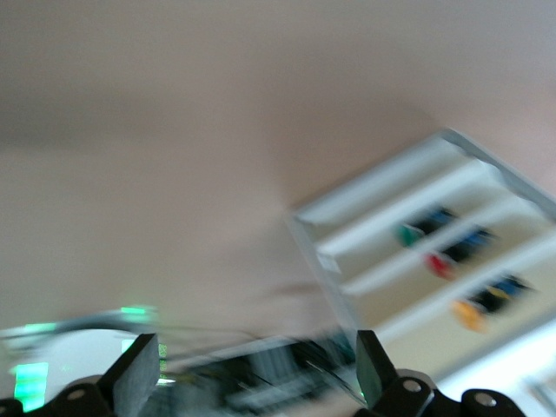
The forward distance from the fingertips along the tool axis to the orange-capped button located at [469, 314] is 209 millimeters.
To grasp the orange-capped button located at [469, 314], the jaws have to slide right.
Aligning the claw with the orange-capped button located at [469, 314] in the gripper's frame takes 224 millimeters to the right and 71 millimeters down.
